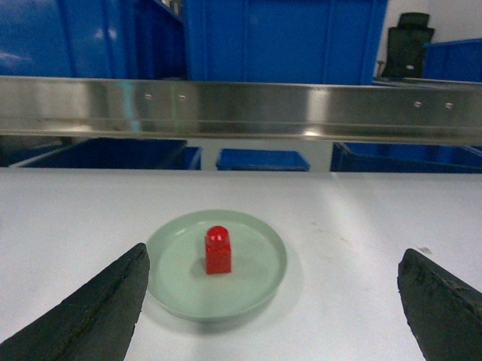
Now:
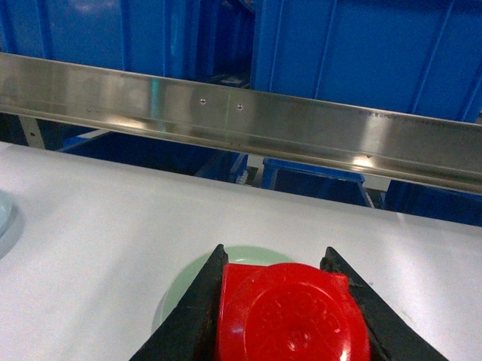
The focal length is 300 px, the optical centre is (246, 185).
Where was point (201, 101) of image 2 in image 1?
[147, 96]
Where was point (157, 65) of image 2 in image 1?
[101, 70]
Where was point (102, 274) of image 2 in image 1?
[81, 255]
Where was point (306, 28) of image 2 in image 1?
[227, 24]
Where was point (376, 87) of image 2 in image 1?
[291, 66]
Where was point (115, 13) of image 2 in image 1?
[55, 27]
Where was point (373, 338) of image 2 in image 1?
on the gripper
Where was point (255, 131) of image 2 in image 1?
[199, 117]
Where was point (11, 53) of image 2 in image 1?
out of view
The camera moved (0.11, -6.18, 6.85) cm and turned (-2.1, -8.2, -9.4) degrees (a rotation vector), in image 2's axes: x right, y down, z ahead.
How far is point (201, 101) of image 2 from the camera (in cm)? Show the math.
Same point in image 1: (147, 96)
Lens distortion: small
Corrected for the turn = (147, 96) rotated by (2.1, 8.2, 9.4) degrees = (208, 76)
Parallax in y = 76 - 101 = -25 px
Pixels from centre = 76 - 185 = -109 px
Depth = (focal length × move down - pixels from centre × move ahead) / parallax = (300 × (-6.18) - (-109) × 6.85) / (-25) = (-1854 - (-746.65)) / (-25) = -1107.35 / (-25) = 44.3 cm
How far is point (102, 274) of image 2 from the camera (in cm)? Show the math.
Same point in image 1: (81, 255)
Lens distortion: small
Corrected for the turn = (81, 255) rotated by (2.1, 8.2, 9.4) degrees = (126, 217)
Parallax in y = 217 - 274 = -57 px
Pixels from centre = 217 - 185 = 32 px
Depth = (focal length × move down - pixels from centre × move ahead) / parallax = (300 × (-6.18) - 32 × 6.85) / (-57) = (-1854 - 219.2) / (-57) = -2073.2 / (-57) = 36.4 cm
